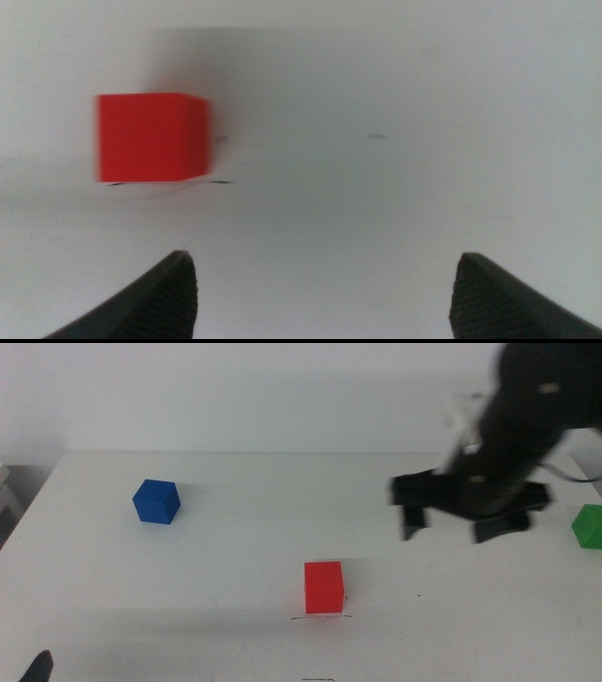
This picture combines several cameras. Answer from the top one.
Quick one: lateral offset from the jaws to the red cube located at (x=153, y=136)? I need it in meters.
0.088 metres to the left
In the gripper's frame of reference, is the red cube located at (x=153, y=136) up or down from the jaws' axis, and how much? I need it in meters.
0.006 metres up
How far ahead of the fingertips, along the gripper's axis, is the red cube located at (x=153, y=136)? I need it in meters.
0.125 metres
